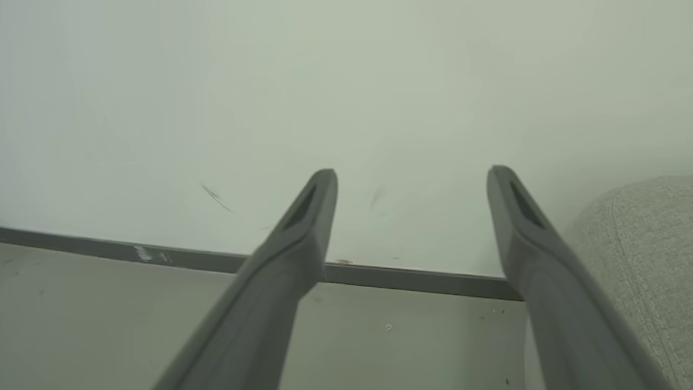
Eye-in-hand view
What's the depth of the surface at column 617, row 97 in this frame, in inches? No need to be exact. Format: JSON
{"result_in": 13}

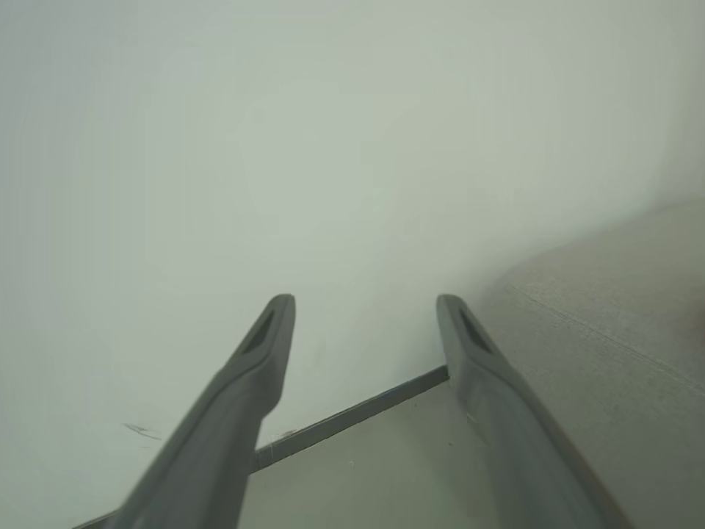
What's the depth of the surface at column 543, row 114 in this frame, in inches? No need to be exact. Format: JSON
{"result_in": 22}

